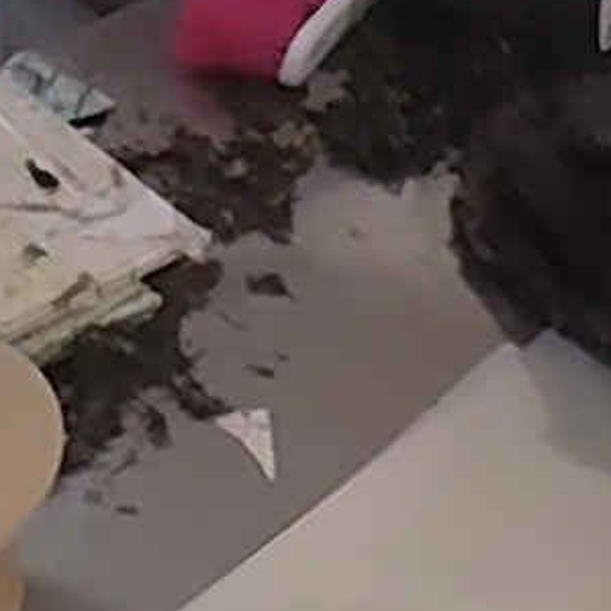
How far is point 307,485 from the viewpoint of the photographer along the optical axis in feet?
1.965

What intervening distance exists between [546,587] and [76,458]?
0.201 meters

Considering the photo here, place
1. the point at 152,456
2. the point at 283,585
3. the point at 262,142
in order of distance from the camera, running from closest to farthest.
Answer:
the point at 283,585, the point at 152,456, the point at 262,142

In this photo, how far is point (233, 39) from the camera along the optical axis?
32.54 inches

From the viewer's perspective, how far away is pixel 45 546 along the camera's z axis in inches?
22.38

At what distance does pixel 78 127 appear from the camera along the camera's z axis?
775 millimetres

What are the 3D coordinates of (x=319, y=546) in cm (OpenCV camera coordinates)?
(0.6, 9.6, 56.7)

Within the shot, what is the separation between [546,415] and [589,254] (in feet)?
0.282

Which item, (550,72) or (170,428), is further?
(550,72)

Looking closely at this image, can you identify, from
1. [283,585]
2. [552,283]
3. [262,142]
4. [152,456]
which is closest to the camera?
[283,585]

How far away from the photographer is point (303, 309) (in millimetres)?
696

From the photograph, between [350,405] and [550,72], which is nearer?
[350,405]

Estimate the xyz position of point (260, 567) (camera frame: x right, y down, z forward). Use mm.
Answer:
(-17, 102, 556)

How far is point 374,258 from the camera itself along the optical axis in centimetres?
73.0

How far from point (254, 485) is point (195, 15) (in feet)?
1.126

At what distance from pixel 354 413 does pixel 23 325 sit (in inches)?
6.03

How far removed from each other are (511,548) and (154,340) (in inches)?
7.73

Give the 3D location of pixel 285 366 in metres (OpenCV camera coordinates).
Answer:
(-0.009, 0.028, 0.664)

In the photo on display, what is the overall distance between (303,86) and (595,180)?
222 millimetres

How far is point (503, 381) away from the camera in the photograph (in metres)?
0.656

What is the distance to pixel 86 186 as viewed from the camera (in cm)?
71.0

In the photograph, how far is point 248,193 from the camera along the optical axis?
758 millimetres

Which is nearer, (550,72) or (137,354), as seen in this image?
(137,354)
